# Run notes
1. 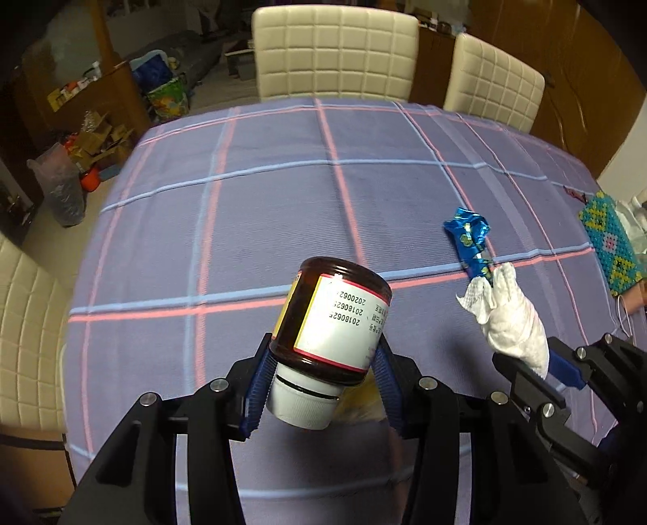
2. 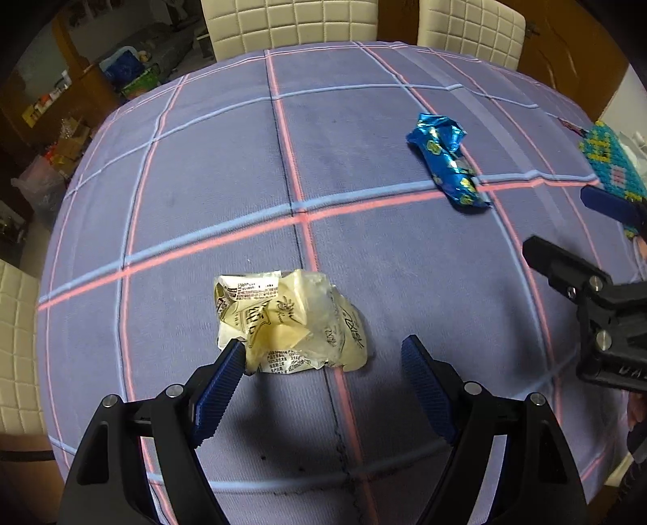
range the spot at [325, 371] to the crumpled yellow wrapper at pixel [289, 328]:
1.6 inches
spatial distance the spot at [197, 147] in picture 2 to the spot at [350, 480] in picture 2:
11.6 inches
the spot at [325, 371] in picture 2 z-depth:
5.1 inches
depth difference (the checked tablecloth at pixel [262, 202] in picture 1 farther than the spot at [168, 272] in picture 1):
1.6 inches
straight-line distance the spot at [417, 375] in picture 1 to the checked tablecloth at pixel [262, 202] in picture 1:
9.1 inches
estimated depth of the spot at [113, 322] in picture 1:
7.4 inches
